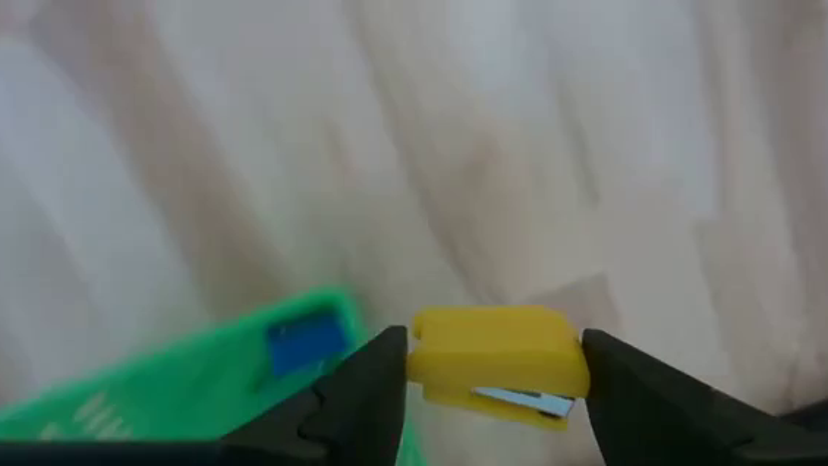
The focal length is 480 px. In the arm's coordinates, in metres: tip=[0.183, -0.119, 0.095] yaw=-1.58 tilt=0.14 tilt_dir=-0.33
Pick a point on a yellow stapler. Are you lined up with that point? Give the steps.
Yellow stapler: at (497, 364)
Spot straight below the gripper: (495, 347)
Error right in the image ≈ -0.003 m
Error up in the image ≈ 0.004 m
Image right, in the arm's axes = (cos(yaw), sin(yaw)) = (cos(-1.58), sin(-1.58)) = (-0.009, -1.000)
Image up, in the arm's axes = (-sin(yaw), cos(yaw)) = (1.000, -0.009)
Move = error right · image right + error up · image up = -0.003 · (-0.009, -1.000) + 0.004 · (1.000, -0.009) = (0.004, 0.003) m
Goal = tip + move = (0.183, -0.119) + (0.004, 0.003) = (0.187, -0.116) m
Distance to move = √(0.004² + 0.003²) = 0.005 m
Lined up (within 0.02 m)? 0.005 < 0.02, so yes
